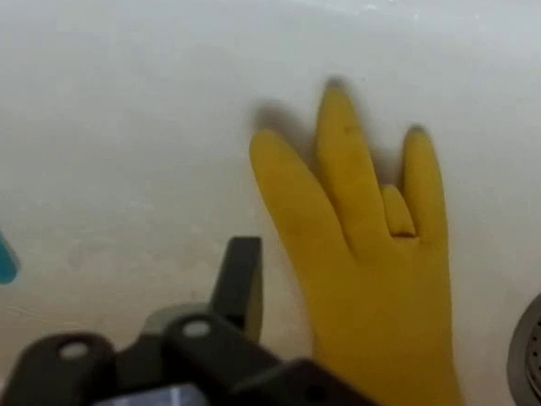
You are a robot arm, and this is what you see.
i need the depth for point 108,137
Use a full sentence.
Along the camera's viewing axis, point 108,137 is 0.350 m out.
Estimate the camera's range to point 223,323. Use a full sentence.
The depth of point 223,323 is 0.119 m.
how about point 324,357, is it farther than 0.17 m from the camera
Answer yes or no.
yes
